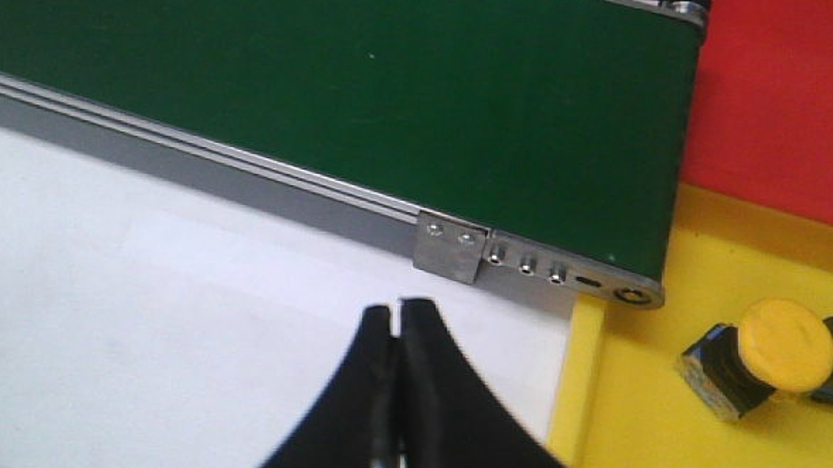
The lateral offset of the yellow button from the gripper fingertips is 0.156 meters right.
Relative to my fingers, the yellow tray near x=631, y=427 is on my right.
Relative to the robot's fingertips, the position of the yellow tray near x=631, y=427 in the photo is lower.
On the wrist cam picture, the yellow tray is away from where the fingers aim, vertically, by 0.168 meters down.
